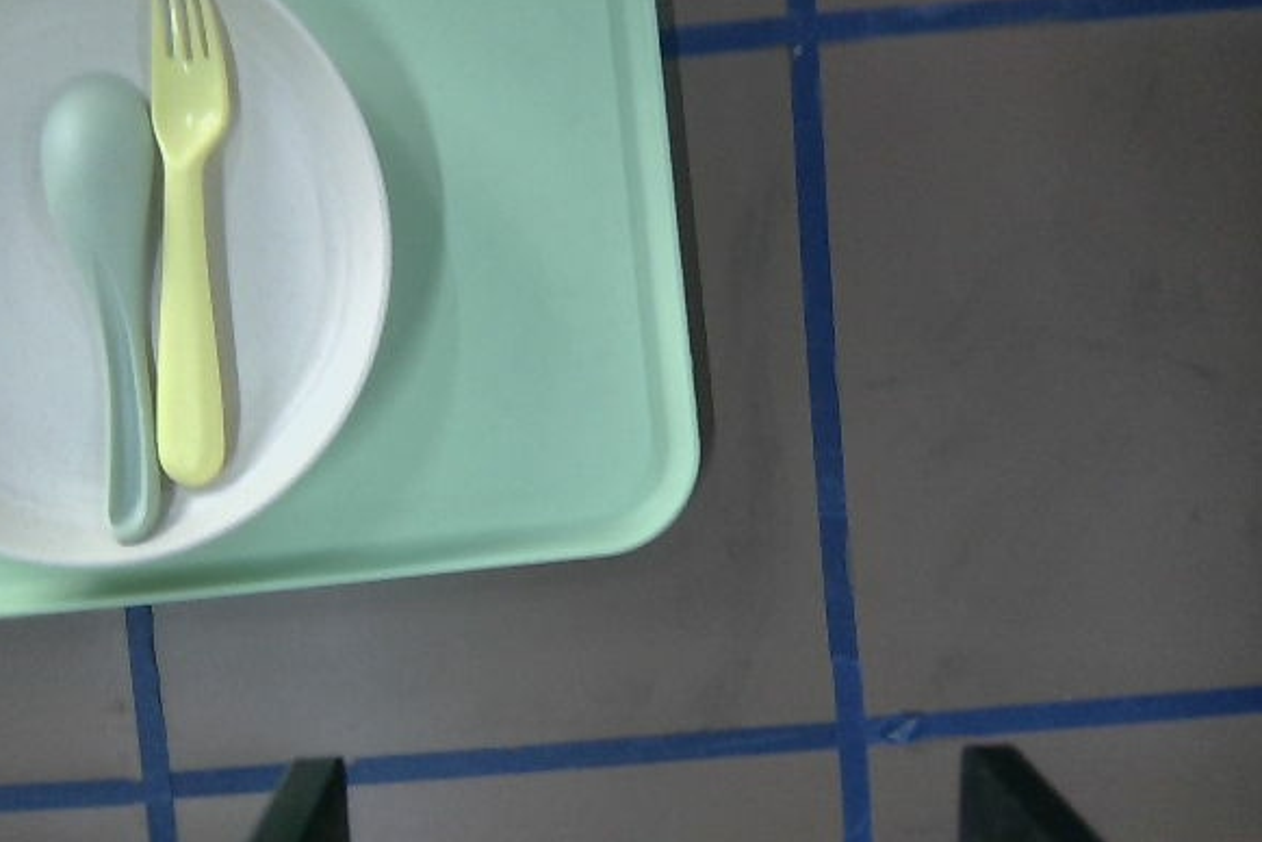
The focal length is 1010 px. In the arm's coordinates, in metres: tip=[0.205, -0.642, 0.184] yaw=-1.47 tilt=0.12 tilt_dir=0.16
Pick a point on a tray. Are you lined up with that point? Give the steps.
Tray: at (521, 430)
Spot straight below the gripper: (617, 588)
Error right in the image ≈ -0.032 m
Error up in the image ≈ 0.055 m
Image right, in the arm's axes = (cos(yaw), sin(yaw)) = (cos(-1.47), sin(-1.47)) = (0.101, -0.995)
Image up, in the arm's axes = (-sin(yaw), cos(yaw)) = (0.995, 0.101)
Move = error right × image right + error up × image up = -0.032 × (0.101, -0.995) + 0.055 × (0.995, 0.101) = (0.051, 0.037) m
Target = tip + move = (0.205, -0.642) + (0.051, 0.037) = (0.256, -0.605) m
Length of the move = √(0.051² + 0.037²) = 0.063 m
Lined up (within 0.02 m)? 0.063 ≥ 0.02, so no
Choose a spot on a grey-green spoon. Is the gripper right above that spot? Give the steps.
Grey-green spoon: at (98, 135)
Spot straight below the gripper: (617, 588)
Error right in the image ≈ -0.163 m
Error up in the image ≈ 0.151 m
Image right, in the arm's axes = (cos(yaw), sin(yaw)) = (cos(-1.47), sin(-1.47)) = (0.101, -0.995)
Image up, in the arm's axes = (-sin(yaw), cos(yaw)) = (0.995, 0.101)
Move = error right × image right + error up × image up = -0.163 × (0.101, -0.995) + 0.151 × (0.995, 0.101) = (0.134, 0.177) m
Target = tip + move = (0.205, -0.642) + (0.134, 0.177) = (0.339, -0.465) m
Length of the move = √(0.134² + 0.177²) = 0.222 m
Lined up (within 0.02 m)? 0.222 ≥ 0.02, so no
